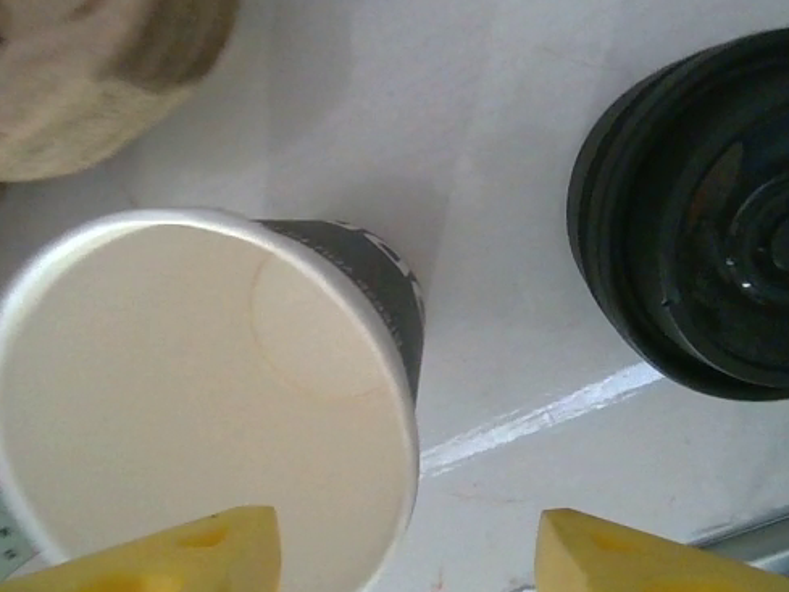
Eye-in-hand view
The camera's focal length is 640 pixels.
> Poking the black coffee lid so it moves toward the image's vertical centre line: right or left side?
Right.
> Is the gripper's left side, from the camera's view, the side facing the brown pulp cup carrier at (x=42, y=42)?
Yes.
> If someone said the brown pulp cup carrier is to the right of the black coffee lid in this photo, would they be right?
No.
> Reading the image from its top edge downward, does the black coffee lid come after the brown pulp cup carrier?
Yes.
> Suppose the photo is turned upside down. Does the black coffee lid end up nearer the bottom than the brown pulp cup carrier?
No.
